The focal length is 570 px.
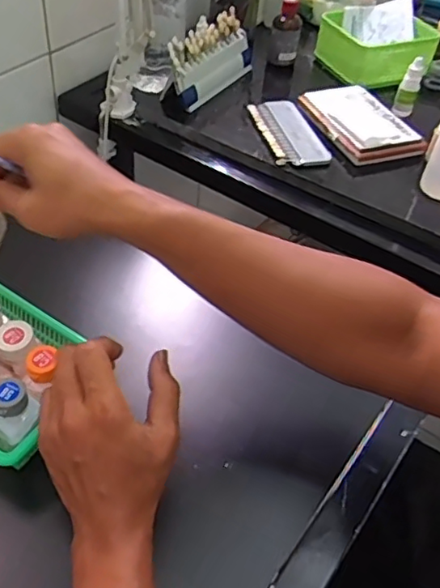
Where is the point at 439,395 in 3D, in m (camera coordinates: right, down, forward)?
(0.154, 0.072, 0.435)

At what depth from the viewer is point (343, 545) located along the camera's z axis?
0.475 metres

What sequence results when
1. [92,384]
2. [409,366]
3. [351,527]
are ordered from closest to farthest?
[92,384]
[409,366]
[351,527]

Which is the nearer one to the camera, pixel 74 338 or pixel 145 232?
pixel 145 232

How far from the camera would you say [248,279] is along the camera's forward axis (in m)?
0.439

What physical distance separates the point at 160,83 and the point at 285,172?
0.269 m

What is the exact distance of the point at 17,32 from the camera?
0.963m

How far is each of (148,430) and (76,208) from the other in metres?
0.173

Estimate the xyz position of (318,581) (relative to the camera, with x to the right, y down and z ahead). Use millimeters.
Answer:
(71, 218, 450)

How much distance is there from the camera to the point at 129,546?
0.385 meters

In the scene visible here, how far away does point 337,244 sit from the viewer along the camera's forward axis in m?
0.681

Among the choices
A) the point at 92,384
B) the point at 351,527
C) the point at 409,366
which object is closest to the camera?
the point at 92,384

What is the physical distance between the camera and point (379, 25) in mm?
920

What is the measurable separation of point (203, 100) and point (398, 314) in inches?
19.47

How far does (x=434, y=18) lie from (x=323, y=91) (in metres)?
0.450

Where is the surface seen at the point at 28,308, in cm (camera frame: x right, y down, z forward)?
(-18.8, 1.4, 53.2)

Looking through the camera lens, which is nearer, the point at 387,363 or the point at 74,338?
the point at 387,363

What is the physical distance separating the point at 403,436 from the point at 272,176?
1.123ft

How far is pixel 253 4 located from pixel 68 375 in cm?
81.4

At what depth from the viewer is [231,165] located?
0.742 metres

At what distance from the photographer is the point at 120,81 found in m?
0.780

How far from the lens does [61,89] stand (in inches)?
32.93
